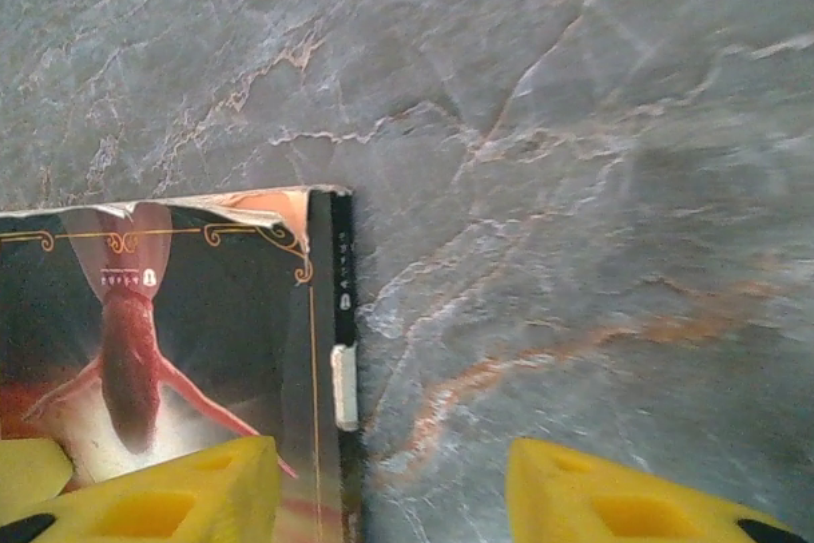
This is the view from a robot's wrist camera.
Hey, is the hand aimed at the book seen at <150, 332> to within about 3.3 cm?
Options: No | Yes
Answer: No
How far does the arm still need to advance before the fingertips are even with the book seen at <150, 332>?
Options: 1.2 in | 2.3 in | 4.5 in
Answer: 2.3 in
